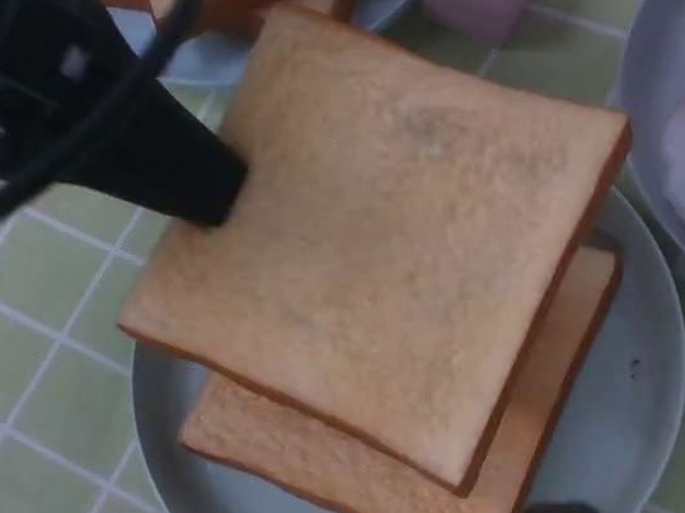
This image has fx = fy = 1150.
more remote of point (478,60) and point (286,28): point (478,60)
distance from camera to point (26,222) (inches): 17.9
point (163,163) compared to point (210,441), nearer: point (163,163)
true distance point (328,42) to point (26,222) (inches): 6.6
